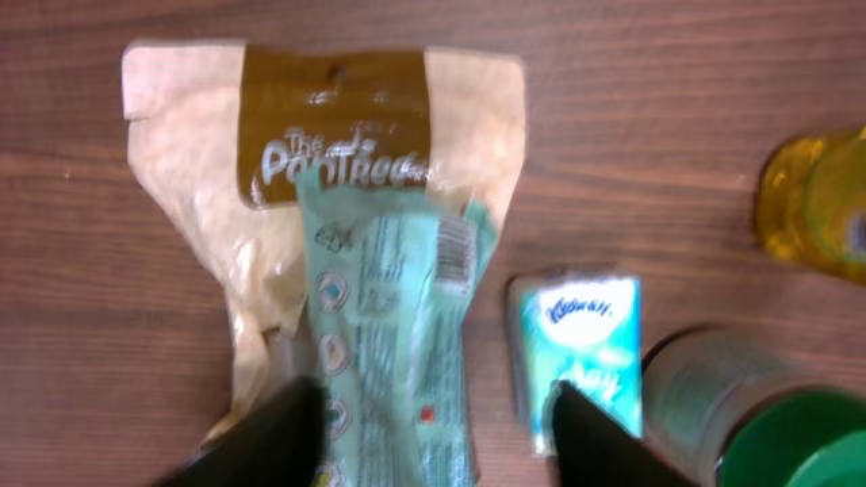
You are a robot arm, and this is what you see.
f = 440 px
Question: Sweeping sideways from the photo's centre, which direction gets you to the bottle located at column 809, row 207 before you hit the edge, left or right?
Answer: right

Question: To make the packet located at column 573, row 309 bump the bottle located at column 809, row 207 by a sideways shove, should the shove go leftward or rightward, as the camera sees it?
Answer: rightward

